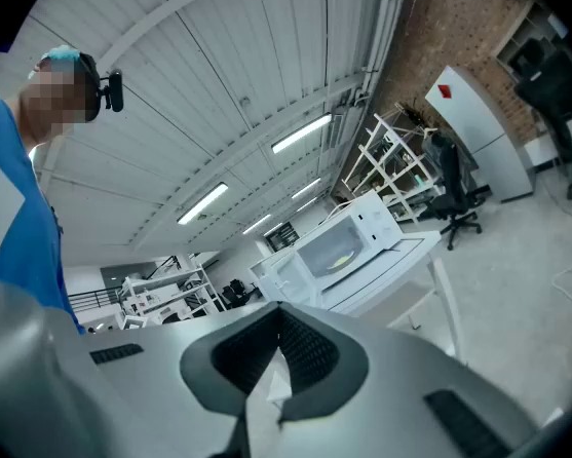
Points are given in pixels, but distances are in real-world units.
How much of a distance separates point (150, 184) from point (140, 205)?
0.50 m

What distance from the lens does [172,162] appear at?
172.6cm

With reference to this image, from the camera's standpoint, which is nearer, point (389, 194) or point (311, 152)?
point (389, 194)

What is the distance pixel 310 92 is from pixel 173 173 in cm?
249.3

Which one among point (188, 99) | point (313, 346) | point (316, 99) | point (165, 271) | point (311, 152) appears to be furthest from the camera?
point (311, 152)

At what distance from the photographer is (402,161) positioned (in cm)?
232.7

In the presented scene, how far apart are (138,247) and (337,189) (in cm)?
507.6

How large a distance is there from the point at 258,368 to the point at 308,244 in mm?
597

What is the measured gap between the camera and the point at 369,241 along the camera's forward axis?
1.999 feet

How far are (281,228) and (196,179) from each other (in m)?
2.59

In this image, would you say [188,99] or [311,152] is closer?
[188,99]

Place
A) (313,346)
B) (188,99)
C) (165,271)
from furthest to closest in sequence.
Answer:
1. (165,271)
2. (188,99)
3. (313,346)

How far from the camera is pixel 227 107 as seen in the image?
5.039ft

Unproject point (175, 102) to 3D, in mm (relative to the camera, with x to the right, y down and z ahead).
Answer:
(-1110, -1296, 1080)

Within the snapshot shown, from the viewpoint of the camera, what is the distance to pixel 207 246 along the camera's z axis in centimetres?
409.1

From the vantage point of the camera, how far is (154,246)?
9.178 feet

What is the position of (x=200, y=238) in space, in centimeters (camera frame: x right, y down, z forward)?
(-235.5, 27.7, 393.6)

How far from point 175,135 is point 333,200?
3978 mm

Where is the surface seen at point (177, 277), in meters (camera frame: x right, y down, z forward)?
(-2.251, 1.030, 2.728)

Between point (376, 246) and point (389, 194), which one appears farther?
point (389, 194)

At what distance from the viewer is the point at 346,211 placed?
2.064ft

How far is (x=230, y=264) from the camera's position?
4.05 m

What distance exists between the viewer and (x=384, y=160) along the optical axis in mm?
2517
